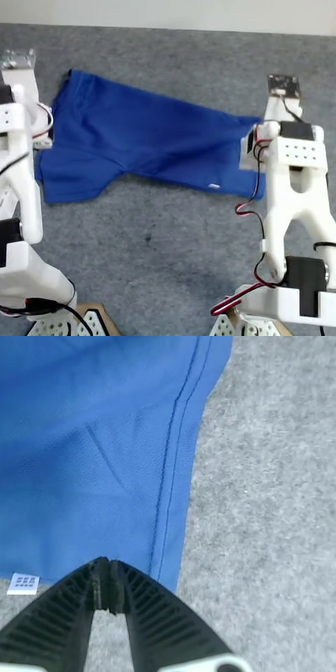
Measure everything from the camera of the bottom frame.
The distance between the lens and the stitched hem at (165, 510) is 0.18 m.
